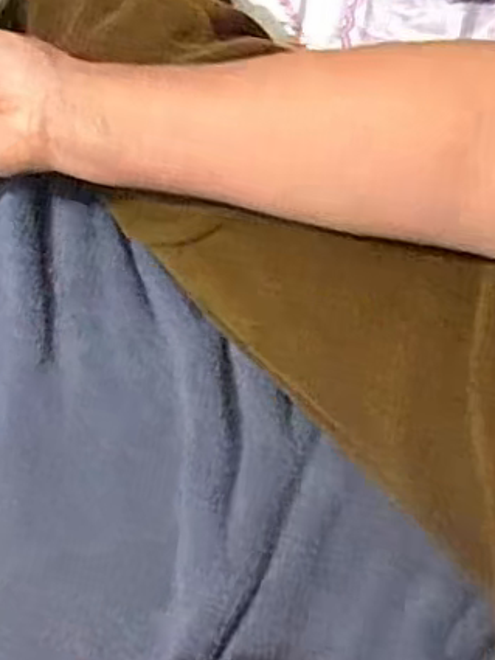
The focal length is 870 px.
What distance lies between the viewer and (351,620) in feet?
1.616

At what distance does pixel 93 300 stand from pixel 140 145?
0.145 m

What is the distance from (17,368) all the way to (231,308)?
0.129 meters

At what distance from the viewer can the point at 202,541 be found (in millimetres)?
481

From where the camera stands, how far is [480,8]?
0.580 m

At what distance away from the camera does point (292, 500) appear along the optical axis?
49.9 centimetres

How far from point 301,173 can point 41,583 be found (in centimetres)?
25.7

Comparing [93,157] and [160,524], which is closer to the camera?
[93,157]

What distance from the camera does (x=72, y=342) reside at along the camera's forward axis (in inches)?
20.34

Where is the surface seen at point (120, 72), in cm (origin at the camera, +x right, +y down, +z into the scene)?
(-6.4, -12.8, 41.9)

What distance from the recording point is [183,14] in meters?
0.476

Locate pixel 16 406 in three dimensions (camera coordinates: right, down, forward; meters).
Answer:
(-0.131, 0.041, 0.503)

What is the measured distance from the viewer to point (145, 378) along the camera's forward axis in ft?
1.670

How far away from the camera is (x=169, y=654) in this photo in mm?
465

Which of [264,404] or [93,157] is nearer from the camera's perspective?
[93,157]

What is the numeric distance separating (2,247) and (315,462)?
0.221 m

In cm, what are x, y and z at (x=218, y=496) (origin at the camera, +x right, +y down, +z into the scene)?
(-1.7, 8.4, 48.9)

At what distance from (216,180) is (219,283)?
0.109m

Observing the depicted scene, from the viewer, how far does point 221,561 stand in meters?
0.480

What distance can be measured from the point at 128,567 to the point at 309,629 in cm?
9.7
